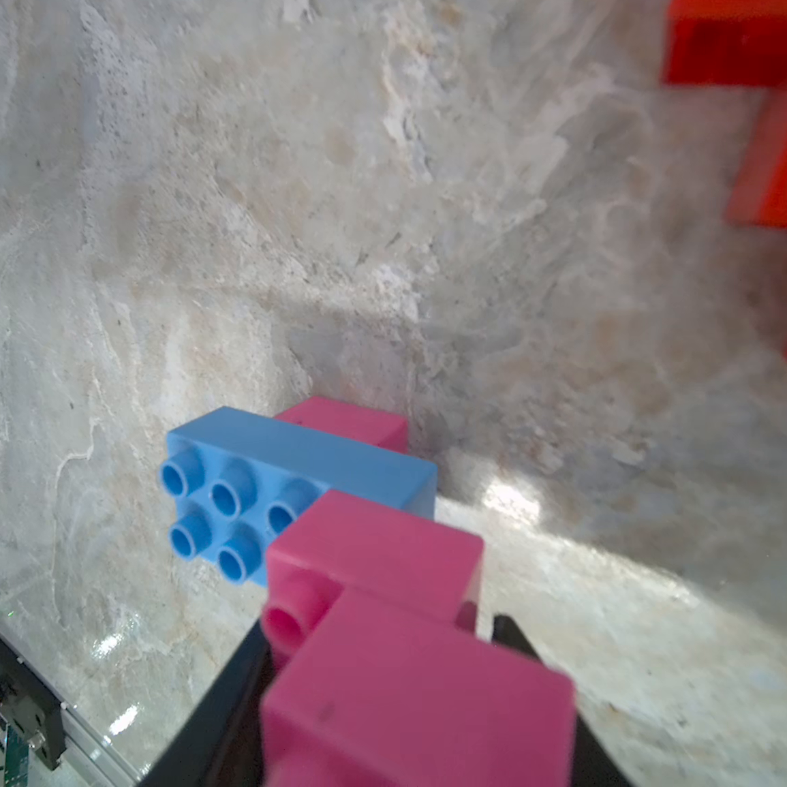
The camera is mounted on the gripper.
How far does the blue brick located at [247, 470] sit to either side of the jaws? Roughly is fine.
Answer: 3 cm to the left.
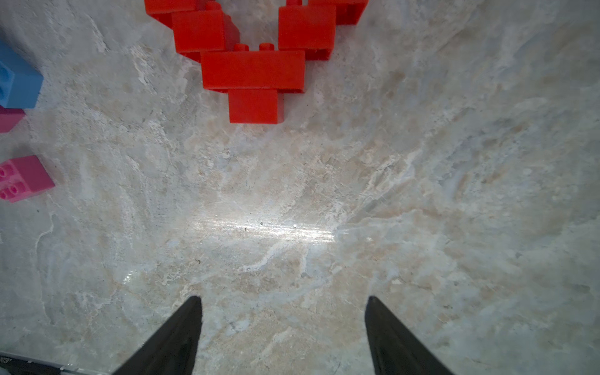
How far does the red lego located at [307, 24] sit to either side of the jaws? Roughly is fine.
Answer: 1 cm to the right.
